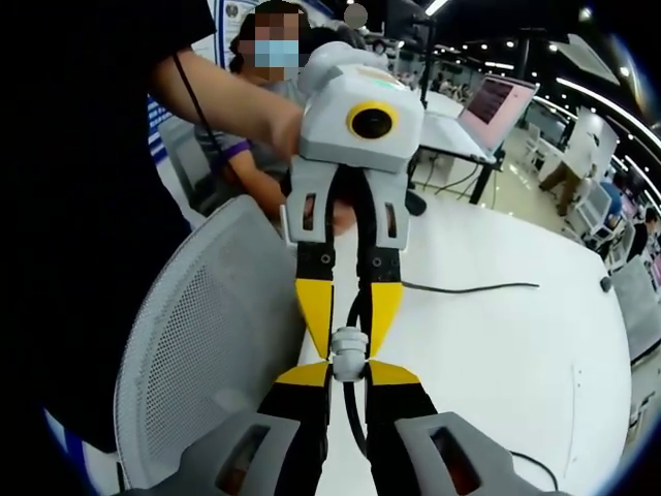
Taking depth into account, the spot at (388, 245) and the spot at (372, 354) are 69 millimeters apart.
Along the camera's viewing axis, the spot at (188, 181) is 670 millimeters out.
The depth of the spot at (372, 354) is 121 millimeters.
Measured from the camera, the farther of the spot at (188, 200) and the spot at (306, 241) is the spot at (188, 200).
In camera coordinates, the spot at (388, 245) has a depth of 136 millimeters.
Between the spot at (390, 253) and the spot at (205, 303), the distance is 210 millimeters.
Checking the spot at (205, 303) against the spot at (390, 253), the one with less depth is the spot at (390, 253).
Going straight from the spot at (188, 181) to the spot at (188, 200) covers 81 millimeters.
